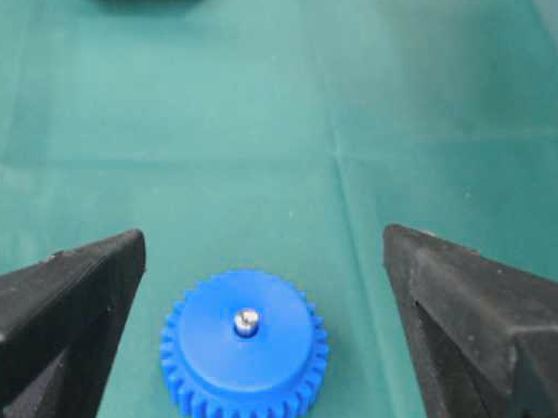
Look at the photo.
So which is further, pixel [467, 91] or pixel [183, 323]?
Pixel [467, 91].
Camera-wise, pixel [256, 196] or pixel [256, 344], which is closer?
Pixel [256, 344].
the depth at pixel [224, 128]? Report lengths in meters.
0.526 meters.
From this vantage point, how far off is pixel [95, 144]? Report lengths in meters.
0.505 meters.
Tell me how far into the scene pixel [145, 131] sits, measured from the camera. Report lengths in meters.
0.518 meters.
